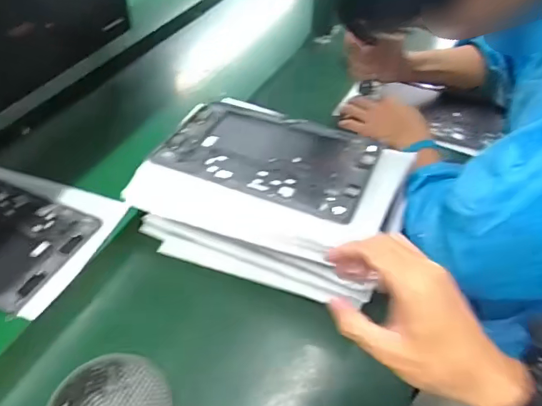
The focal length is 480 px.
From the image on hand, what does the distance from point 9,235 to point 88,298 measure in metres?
0.17

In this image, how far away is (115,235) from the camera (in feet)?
1.99

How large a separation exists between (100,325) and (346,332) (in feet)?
0.93

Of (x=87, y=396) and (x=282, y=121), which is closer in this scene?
(x=87, y=396)

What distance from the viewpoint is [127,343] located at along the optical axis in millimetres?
503

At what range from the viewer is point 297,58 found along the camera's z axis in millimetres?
956

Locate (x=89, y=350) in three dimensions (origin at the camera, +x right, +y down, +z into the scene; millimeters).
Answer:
(-192, 156, 493)

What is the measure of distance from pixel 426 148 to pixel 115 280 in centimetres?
45.8

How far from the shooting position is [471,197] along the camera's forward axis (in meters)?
0.49

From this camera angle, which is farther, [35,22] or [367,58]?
[367,58]

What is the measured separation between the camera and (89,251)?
23.30 inches

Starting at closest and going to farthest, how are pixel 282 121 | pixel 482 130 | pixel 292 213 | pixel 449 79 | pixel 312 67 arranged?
pixel 292 213
pixel 282 121
pixel 482 130
pixel 449 79
pixel 312 67

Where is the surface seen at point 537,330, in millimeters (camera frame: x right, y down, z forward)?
(190, 91, 357)

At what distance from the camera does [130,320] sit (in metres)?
0.52

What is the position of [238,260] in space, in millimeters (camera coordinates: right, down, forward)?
(-39, 69, 569)

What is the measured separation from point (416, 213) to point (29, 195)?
534mm

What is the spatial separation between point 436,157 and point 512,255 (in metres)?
0.21

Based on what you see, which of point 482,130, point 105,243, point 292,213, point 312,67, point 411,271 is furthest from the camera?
point 312,67

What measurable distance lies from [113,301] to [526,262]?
44.4cm

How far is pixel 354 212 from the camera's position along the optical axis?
525 mm

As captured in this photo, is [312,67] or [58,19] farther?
[312,67]

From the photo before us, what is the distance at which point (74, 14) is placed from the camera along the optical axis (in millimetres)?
784

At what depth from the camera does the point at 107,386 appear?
460 mm
